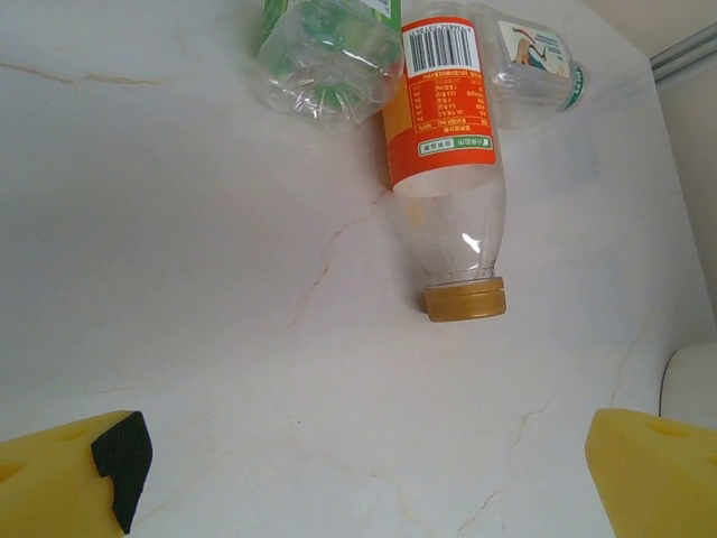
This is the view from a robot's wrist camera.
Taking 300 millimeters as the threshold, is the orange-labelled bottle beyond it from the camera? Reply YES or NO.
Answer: NO
